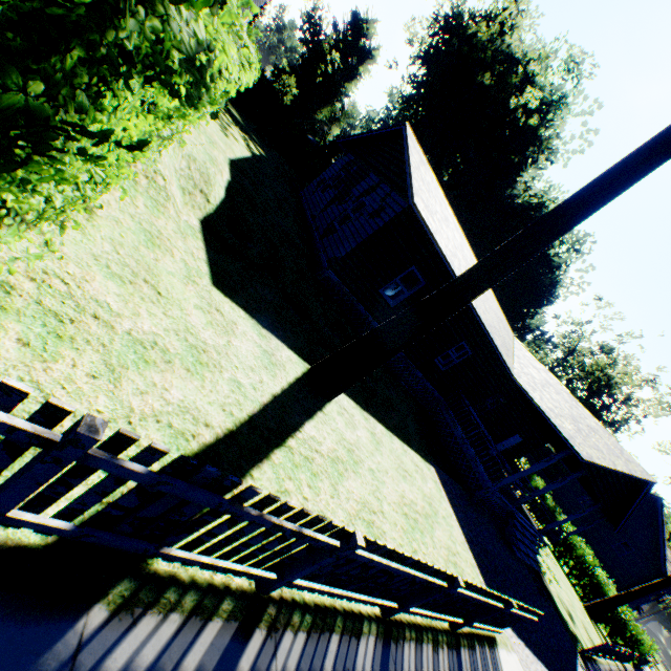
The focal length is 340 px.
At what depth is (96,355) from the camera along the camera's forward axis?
3512mm

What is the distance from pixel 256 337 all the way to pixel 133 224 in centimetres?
280

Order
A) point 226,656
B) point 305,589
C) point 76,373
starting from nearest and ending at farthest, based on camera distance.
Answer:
point 226,656
point 76,373
point 305,589

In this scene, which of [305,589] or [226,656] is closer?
[226,656]

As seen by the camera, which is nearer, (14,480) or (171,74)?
(14,480)

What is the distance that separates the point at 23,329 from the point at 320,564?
11.5 ft

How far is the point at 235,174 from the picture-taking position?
974 centimetres

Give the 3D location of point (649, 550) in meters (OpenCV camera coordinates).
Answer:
(31.09, 21.33, 33.22)

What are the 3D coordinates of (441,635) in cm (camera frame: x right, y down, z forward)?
(181, 510, 570)

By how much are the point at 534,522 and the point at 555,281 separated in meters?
39.4

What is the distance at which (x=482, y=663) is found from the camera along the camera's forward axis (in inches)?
250

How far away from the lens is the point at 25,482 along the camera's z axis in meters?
1.81

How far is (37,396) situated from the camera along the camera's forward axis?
2.82 metres

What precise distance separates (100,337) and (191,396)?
48.2 inches

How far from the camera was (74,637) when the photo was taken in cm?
211

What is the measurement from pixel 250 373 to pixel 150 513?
3.44 m

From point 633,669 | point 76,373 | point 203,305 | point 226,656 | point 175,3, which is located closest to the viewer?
point 175,3

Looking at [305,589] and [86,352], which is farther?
[305,589]

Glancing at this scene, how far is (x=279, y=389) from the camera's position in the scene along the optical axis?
20.5ft

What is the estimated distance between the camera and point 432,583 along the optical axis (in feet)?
14.4

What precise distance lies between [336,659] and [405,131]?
1562cm

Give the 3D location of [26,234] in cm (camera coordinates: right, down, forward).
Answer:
(-244, -80, 265)

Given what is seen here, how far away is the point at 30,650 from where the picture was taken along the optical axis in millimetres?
1932
